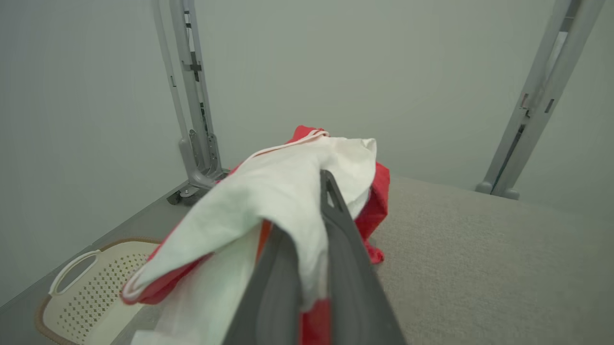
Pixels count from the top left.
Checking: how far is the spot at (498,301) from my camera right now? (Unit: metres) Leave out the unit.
0.229
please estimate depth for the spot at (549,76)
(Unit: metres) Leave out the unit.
0.521
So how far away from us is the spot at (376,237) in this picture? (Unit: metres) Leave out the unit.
0.305
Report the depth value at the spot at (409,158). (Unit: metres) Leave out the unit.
0.733
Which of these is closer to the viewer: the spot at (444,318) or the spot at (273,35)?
spot at (444,318)
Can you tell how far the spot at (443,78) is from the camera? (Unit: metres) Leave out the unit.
0.605
